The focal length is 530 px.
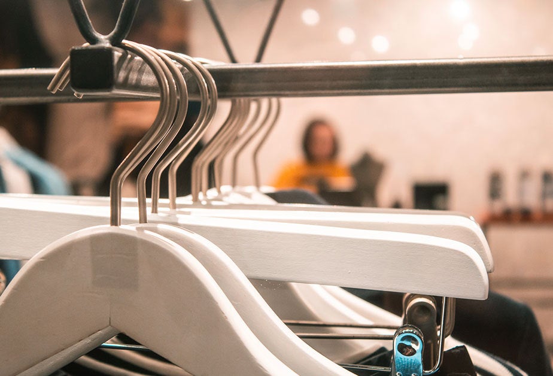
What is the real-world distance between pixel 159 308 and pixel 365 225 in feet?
0.64

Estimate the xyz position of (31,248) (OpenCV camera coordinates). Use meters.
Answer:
(-0.18, 0.05, 0.40)

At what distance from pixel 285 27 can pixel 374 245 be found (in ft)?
10.5

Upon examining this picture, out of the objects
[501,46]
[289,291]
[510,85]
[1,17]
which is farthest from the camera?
[501,46]

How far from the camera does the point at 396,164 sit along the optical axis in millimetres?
3348

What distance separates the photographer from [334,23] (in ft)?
11.0

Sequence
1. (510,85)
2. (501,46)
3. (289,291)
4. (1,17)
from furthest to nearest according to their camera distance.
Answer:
(501,46)
(1,17)
(289,291)
(510,85)

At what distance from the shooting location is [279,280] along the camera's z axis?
37 cm

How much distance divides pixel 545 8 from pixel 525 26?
148 millimetres

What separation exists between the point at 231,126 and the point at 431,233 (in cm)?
25

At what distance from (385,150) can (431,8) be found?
91 centimetres

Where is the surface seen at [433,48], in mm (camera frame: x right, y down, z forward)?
(963, -853, 3254)

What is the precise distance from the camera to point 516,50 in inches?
126

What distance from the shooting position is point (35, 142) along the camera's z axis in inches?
106

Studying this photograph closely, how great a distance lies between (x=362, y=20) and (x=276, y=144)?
3.11 feet

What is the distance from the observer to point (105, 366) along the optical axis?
1.58ft

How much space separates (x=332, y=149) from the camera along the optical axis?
3203 millimetres

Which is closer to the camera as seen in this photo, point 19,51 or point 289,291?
point 289,291

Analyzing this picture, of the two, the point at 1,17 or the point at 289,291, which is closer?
the point at 289,291

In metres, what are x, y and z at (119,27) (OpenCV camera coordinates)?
(-0.09, -0.10, 0.32)

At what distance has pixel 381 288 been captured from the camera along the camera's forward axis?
35 cm

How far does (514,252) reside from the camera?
126 inches
